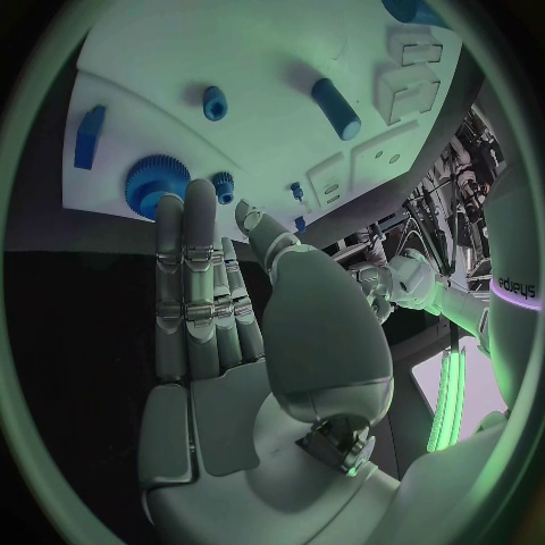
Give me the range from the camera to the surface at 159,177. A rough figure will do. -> Estimated at 9cm.
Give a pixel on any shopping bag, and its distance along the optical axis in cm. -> The camera can't see the shopping bag from here.
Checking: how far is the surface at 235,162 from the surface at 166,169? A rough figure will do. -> Roughly 6cm.
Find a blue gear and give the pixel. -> 157,183
